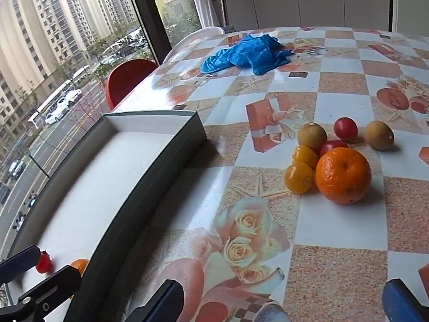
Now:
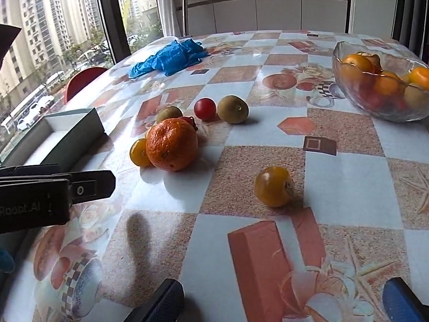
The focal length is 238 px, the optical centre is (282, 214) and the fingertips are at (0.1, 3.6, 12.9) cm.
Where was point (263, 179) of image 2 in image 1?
out of view
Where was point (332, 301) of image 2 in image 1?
out of view
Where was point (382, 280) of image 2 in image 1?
out of view
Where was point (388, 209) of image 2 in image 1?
out of view
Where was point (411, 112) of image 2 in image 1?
out of view
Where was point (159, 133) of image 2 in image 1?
[338, 165]
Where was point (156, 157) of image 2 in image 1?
[336, 191]
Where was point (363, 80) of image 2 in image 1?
out of view
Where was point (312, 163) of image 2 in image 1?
out of view
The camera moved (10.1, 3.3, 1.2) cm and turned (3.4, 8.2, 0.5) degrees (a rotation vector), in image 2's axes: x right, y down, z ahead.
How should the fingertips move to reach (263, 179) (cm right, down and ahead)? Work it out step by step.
In image 1: out of view, so can't triangulate
Estimated depth ≈ 13.1 cm
Right of the camera = (x - centre x) * depth / focal length = (263 - 282) * 13.1 / 238 = -1.0 cm
Down from the camera = (y - centre y) * depth / focal length = (179 - 214) * 13.1 / 238 = -1.9 cm
Offset = (right, down, depth) - fingertips = (-1.0, -1.9, 13.1) - (0.1, 3.6, 12.9) = (-1.1, -5.5, 0.2) cm
Would the fingertips close on that exact spot? no
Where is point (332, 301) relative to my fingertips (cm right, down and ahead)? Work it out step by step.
In image 1: out of view, so can't triangulate
Estimated depth ≈ 11.0 cm
Right of the camera ≈ 2.5 cm
Down from the camera ≈ 4.3 cm
Offset = (right, down, depth) - fingertips = (2.5, 4.3, 11.0) - (0.1, 3.6, 12.9) = (2.4, 0.7, -1.9) cm
Would the fingertips close on that exact spot? maybe
